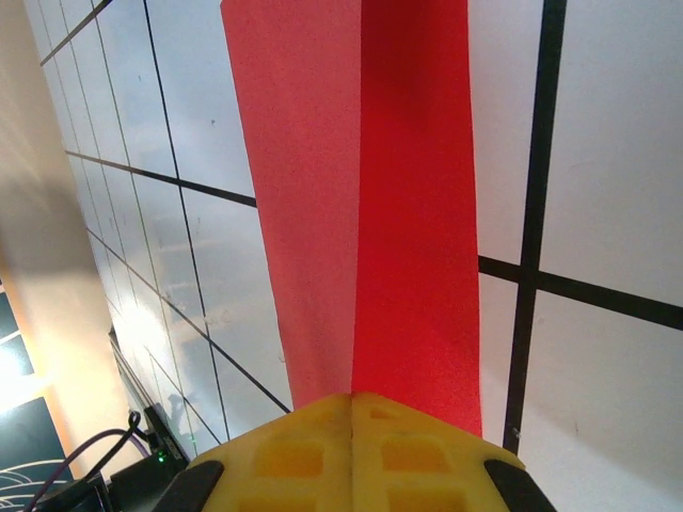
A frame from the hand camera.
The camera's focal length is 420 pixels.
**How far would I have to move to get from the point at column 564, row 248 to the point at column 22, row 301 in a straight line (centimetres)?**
73.4 centimetres

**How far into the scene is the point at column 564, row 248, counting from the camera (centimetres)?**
7.8 centimetres

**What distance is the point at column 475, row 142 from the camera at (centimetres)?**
8.6 centimetres

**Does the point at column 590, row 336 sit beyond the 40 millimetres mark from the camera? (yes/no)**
yes

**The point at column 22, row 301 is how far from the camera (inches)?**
23.9 inches

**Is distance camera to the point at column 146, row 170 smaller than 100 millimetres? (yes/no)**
no

